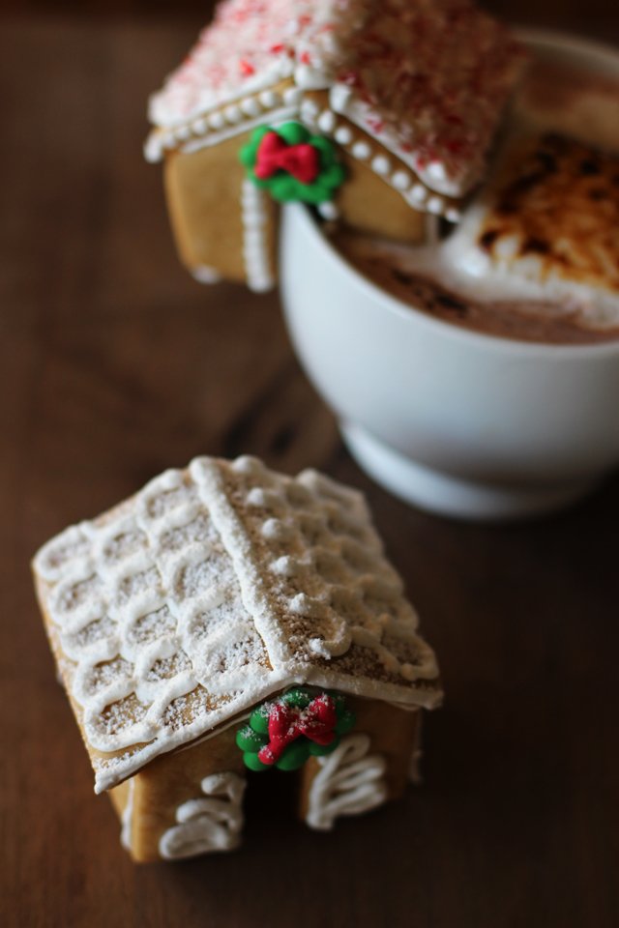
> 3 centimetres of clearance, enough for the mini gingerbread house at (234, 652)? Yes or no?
no
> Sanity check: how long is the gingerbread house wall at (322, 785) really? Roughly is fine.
5 centimetres
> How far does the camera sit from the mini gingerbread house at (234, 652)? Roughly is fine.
24 centimetres
